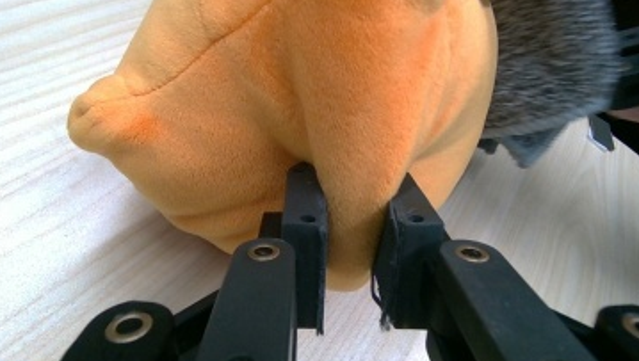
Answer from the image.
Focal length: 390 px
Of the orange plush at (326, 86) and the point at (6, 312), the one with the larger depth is the point at (6, 312).
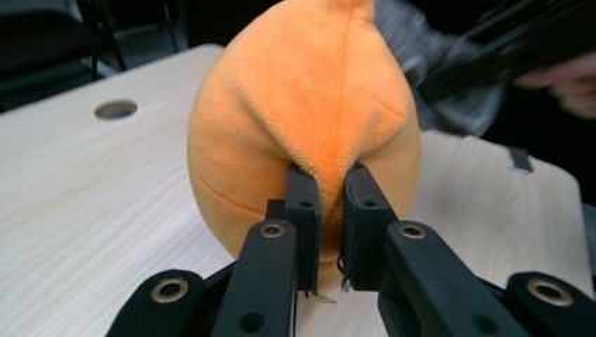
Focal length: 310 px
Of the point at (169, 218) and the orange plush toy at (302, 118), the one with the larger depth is the point at (169, 218).
